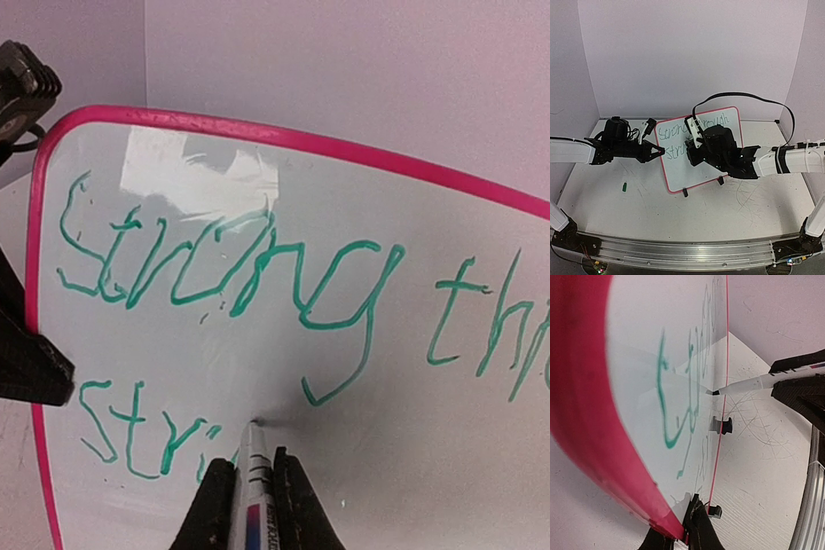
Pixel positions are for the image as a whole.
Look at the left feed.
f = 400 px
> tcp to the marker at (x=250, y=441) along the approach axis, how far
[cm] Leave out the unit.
1.7
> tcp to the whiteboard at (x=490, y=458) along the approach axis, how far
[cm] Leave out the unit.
2.2
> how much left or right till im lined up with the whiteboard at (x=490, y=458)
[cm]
right by 9.5
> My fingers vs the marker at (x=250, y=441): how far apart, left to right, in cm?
left by 0.3
